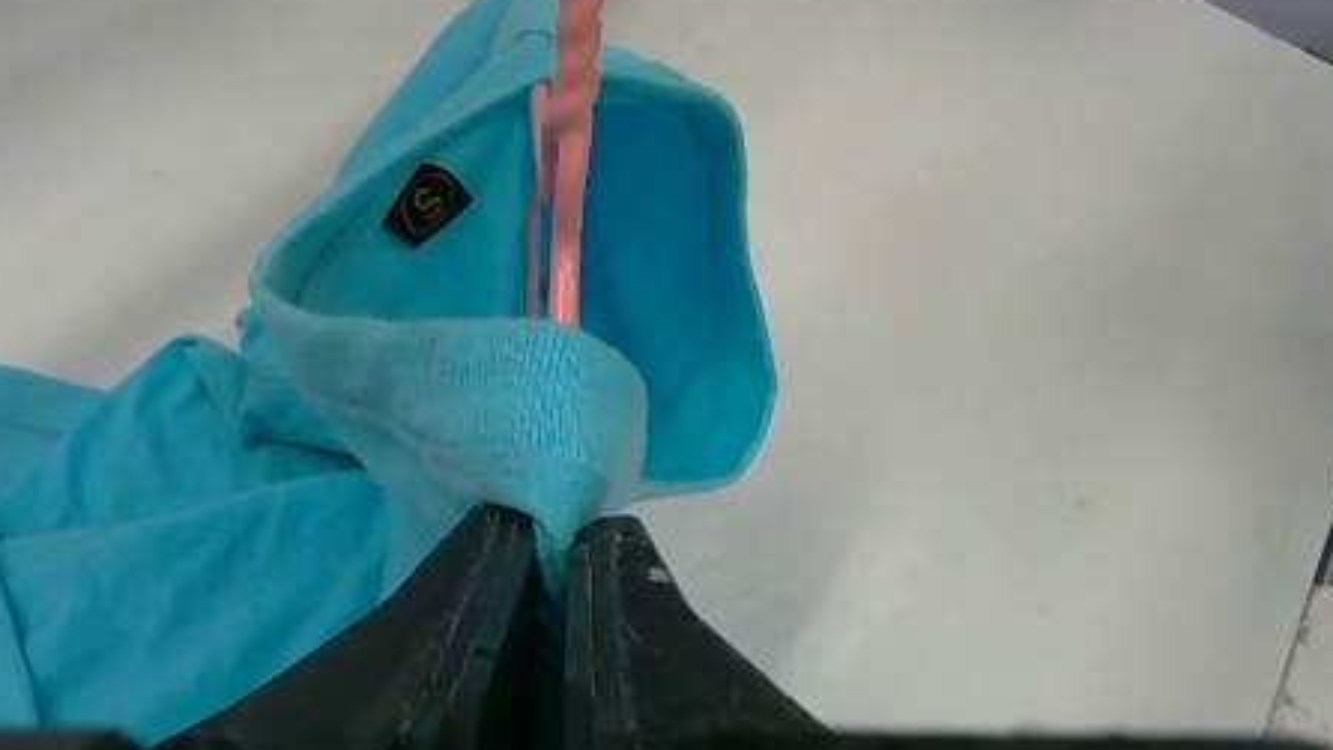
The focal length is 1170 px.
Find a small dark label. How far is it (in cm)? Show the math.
Location: (428, 207)
Edge pixels: (397, 234), (454, 177)
Apparent size = sqrt((454 - 397)**2 + (234 - 177)**2) = 81 px
Physical size ~ 1.4 cm
Depth = focal length * physical size / apparent size = 1170 * 1.4 / 81 = 20.2 cm
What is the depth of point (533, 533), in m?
0.130
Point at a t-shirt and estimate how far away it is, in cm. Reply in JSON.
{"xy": [10, 566], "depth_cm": 37.5}
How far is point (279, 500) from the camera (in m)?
0.401
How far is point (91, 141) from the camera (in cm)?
49.3
